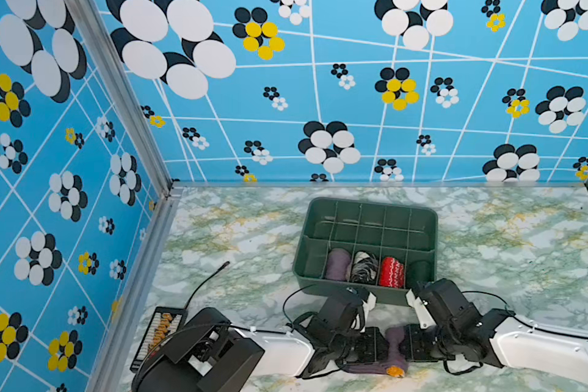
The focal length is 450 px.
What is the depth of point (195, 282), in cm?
103.3
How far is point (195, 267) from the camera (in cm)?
106.2
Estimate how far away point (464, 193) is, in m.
1.203
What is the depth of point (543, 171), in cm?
123.2
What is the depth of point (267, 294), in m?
1.015
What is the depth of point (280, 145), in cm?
117.2
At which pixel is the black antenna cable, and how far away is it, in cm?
(225, 264), 106.4 cm
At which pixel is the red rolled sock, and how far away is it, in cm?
(392, 270), 98.4 cm
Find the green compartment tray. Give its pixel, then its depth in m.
(388, 249), 1.008 m
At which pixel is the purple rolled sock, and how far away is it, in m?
(339, 259), 0.998 m
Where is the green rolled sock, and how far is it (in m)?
(418, 270), 0.987 m
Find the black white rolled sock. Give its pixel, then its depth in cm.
(364, 267), 97.8 cm
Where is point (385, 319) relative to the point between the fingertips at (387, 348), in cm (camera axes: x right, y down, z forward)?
0.1, -4.8, 5.8
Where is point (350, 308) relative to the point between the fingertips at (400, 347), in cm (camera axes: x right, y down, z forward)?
-10.0, -10.7, -14.7
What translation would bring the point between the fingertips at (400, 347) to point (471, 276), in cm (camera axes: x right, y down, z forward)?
17.9, -12.6, 14.0
